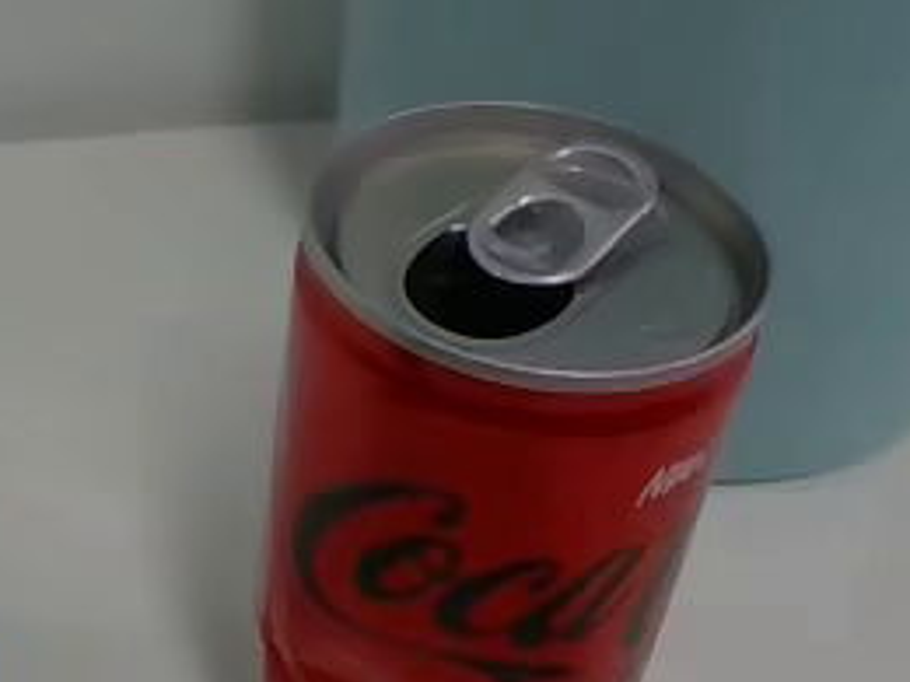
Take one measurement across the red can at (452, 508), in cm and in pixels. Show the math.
Physical size ≈ 4.8 cm
Edges: (275, 473), (683, 555)
Size in the image = √((683 - 275)² + (555 - 473)²) = 416 px
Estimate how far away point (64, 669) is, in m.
0.213
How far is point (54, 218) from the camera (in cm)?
30.9
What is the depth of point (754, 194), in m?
0.233
